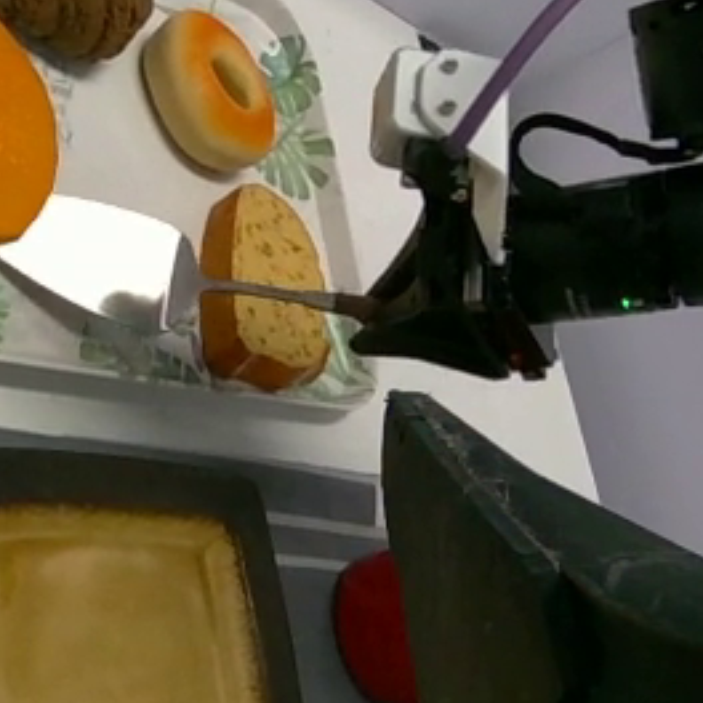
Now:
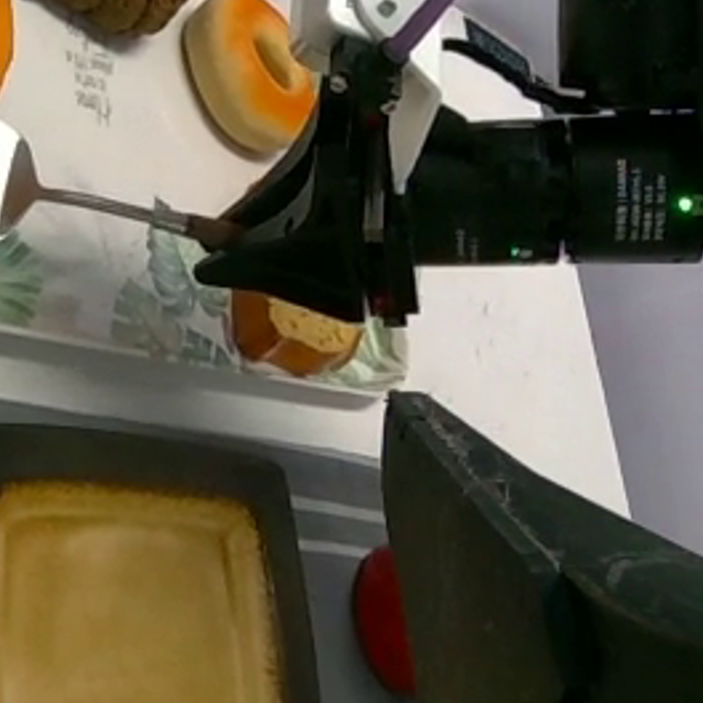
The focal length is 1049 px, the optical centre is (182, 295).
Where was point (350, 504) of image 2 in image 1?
[326, 518]
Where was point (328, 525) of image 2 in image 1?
[305, 540]
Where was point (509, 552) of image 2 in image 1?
on the gripper
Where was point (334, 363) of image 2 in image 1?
[304, 378]
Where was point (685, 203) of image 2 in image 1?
moved
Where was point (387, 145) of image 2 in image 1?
moved
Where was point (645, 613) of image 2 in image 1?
on the gripper
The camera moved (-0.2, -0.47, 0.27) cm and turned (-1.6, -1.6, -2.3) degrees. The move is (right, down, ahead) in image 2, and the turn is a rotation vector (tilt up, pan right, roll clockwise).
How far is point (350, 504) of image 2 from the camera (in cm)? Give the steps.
Same point in image 1: (326, 518)
Lens distortion: small
With the camera's turn undone = (326, 518) rotated by (1.6, 1.6, 2.3) degrees = (347, 495)
Shift in y = 495 - 504 = -9 px, too small to triangulate
Depth ~ 58.1 cm
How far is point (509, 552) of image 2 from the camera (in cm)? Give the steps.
Same point in image 1: it moves with the camera, so can't triangulate
Depth ~ 9.1 cm
